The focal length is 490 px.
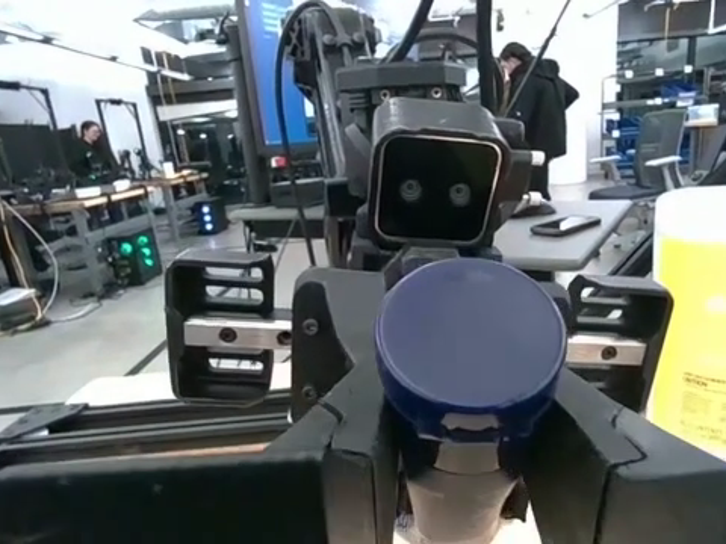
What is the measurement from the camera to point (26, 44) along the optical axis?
192.25 inches

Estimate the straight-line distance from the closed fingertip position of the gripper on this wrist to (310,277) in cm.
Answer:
6.8

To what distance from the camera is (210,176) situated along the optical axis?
5.531m

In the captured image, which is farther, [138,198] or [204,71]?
[204,71]

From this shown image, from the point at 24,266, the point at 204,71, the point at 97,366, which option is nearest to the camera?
the point at 97,366

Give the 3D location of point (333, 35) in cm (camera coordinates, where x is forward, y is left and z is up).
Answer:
(37.6, 2.1, 18.0)

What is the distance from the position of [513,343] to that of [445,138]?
0.112 m

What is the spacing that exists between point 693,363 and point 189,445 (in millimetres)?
453

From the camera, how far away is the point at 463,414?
0.065 meters

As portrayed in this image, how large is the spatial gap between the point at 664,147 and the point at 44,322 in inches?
186.23

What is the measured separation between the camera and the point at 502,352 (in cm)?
6.9

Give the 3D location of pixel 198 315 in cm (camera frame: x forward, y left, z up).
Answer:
(18.1, 5.8, -1.5)

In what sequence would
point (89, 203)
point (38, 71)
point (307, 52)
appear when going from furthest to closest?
point (38, 71)
point (89, 203)
point (307, 52)

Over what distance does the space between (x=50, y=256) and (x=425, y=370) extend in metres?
4.697

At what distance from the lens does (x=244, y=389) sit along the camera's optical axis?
0.620 ft

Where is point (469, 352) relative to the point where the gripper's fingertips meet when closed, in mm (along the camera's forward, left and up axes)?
(-38, 6, 9)

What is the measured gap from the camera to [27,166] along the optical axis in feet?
13.577

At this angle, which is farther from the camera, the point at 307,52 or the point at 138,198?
the point at 138,198

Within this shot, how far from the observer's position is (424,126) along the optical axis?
0.545ft

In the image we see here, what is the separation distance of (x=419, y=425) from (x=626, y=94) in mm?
5501

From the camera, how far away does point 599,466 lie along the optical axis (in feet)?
0.192

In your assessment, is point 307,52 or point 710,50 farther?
point 710,50

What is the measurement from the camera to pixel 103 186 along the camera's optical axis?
4687mm

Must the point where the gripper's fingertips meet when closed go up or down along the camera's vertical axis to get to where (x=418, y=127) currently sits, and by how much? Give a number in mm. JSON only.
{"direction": "up", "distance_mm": 69}

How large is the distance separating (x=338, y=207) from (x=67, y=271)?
15.136ft

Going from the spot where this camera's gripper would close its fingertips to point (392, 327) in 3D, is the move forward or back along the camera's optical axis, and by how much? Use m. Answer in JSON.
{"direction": "back", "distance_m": 0.033}

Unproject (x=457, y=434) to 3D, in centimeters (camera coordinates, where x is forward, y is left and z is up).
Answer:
(6.9, -1.4, -2.3)
